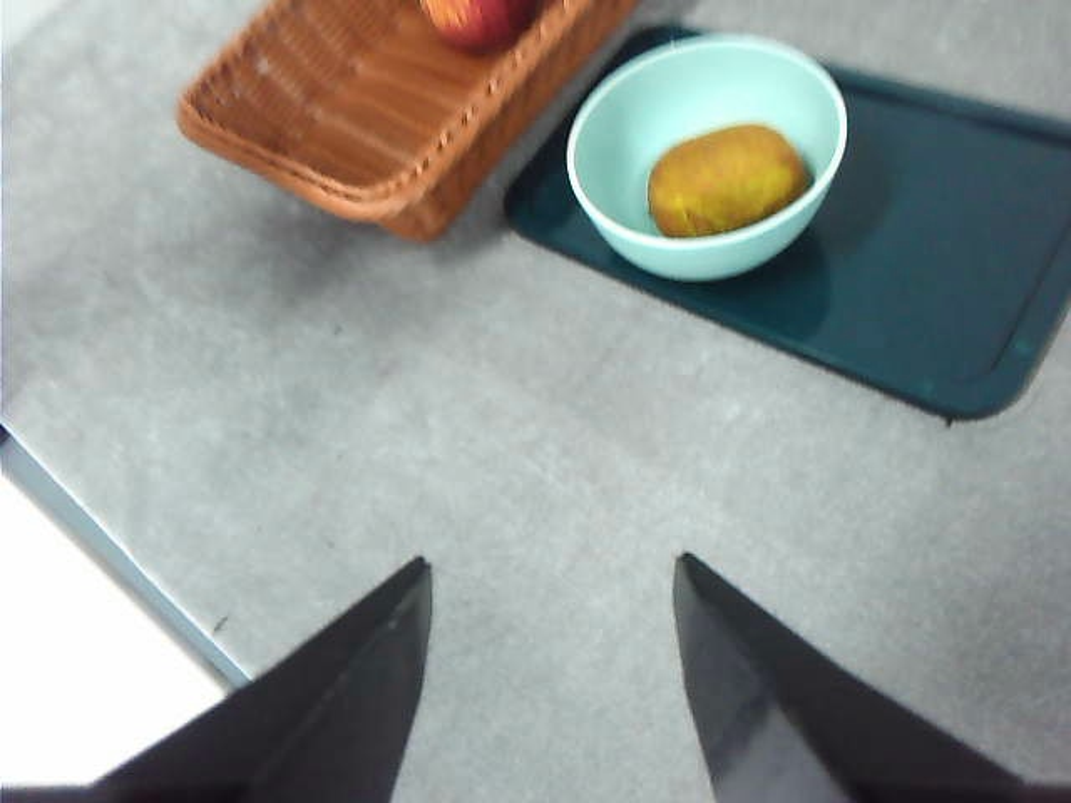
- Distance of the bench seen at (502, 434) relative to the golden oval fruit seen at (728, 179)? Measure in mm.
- 154 mm
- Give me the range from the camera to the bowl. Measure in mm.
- 319 mm
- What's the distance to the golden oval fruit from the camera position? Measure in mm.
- 335 mm
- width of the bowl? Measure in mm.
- 122 mm
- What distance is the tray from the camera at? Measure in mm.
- 335 mm
